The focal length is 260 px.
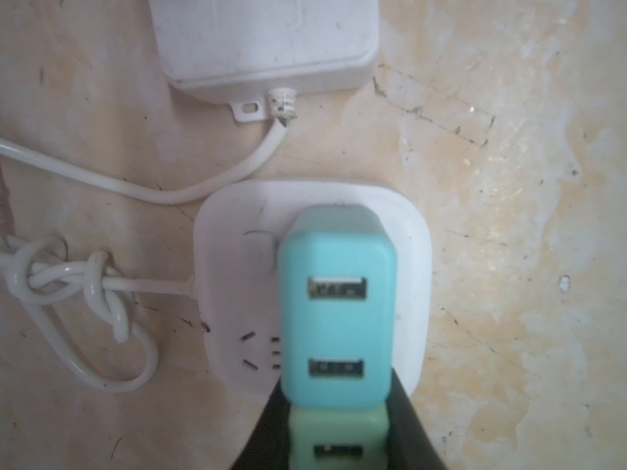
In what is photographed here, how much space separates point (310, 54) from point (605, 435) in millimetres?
228

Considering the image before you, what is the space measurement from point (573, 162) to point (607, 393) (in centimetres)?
11.6

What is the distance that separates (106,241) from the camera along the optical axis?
15.9 cm

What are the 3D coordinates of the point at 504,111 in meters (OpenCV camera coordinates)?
(0.082, -0.049, 0.104)

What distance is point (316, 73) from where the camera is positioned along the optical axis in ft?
0.30

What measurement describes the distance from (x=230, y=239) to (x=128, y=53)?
0.322 ft

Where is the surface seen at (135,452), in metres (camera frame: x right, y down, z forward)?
(-0.122, 0.140, 0.197)

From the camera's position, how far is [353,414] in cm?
6.5

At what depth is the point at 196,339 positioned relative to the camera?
0.16 meters

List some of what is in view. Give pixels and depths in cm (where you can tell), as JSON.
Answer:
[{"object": "turquoise two-port USB charger plug", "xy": [337, 310], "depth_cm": 5.9}, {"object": "knotted white cord", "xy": [70, 280]}]

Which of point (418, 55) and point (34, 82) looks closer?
point (418, 55)

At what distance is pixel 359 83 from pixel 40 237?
0.19 m

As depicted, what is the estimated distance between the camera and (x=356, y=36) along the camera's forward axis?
84 mm

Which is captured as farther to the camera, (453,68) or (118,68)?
(118,68)

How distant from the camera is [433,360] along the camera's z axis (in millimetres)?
138

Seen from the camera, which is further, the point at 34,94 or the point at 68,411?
the point at 68,411

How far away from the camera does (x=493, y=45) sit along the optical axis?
0.10m

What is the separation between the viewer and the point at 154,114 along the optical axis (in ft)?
0.45
